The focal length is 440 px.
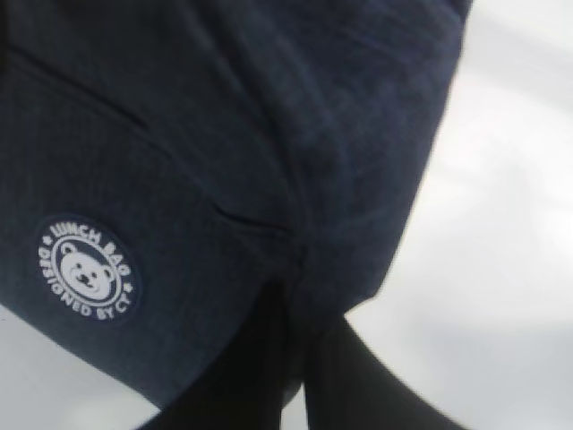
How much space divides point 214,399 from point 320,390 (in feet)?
0.06

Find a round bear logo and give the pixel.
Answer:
[87, 269]

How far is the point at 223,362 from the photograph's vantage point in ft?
0.27

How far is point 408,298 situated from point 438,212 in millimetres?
57

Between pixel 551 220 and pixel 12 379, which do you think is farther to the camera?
pixel 551 220

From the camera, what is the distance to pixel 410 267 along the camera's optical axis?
0.25m

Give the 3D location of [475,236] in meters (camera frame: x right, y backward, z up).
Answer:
(0.113, -0.264, -0.022)

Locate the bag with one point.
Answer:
(225,134)

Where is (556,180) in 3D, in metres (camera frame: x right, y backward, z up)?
(0.173, -0.285, 0.013)

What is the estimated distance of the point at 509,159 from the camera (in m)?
0.29

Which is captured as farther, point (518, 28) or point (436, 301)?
point (518, 28)

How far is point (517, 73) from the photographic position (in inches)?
12.30

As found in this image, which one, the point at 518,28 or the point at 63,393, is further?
the point at 518,28

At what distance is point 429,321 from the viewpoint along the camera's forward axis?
9.56 inches

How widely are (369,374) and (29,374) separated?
0.20 m

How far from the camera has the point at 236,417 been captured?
0.06 m

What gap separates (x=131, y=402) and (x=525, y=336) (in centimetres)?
21.0

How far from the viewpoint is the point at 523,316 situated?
0.25 m

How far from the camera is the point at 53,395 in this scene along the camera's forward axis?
207 mm
